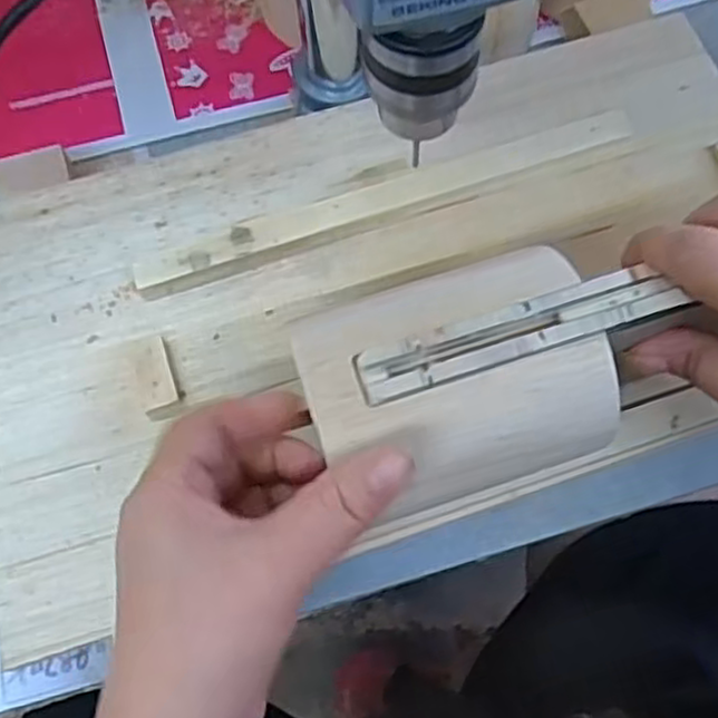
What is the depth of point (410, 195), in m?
0.372
